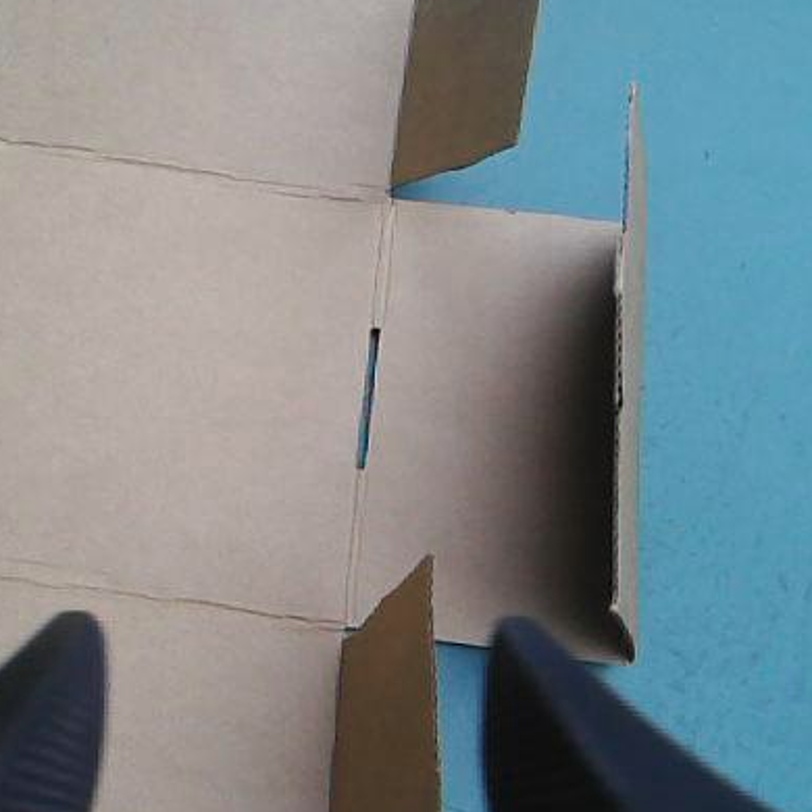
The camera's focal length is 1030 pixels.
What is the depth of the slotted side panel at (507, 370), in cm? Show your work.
Physical size ≈ 18.1 cm
Endpoints: (483, 642), (522, 214)
Size in the image = √((522 - 483)² + (642 - 214)²) = 430 px
Distance = focal length × physical size / size in the image = 1030 × 18.1 / 430 = 43.4 cm
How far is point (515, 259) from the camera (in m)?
0.431
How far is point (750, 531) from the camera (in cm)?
40.0
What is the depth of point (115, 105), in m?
0.439
